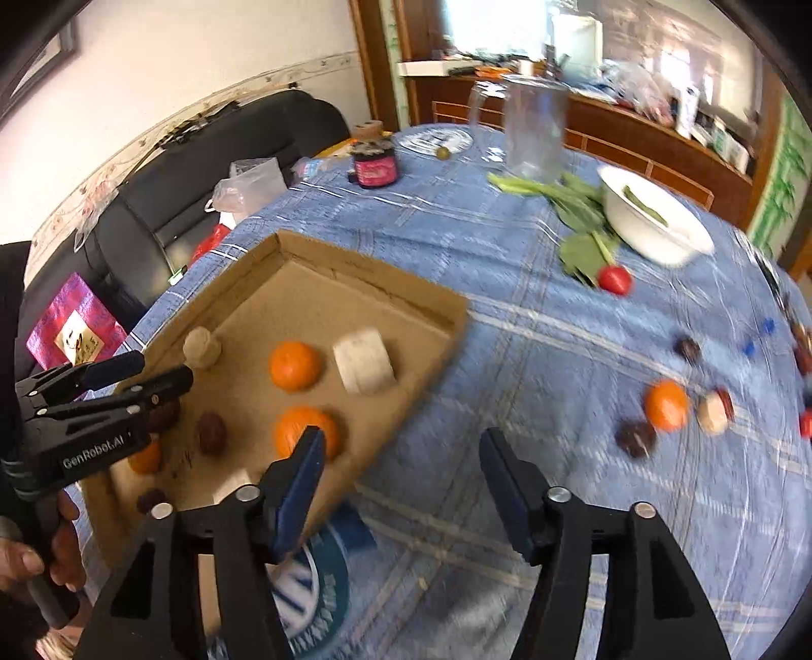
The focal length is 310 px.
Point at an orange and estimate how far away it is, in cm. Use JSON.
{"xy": [296, 366], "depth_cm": 18.7}
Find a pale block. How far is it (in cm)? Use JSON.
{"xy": [364, 361], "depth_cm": 17.5}
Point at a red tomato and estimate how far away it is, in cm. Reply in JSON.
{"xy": [614, 279], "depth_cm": 20.5}
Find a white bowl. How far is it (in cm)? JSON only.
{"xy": [655, 224], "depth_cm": 19.3}
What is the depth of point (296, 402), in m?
0.198
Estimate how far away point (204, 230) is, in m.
0.841
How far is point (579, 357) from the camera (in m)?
0.192
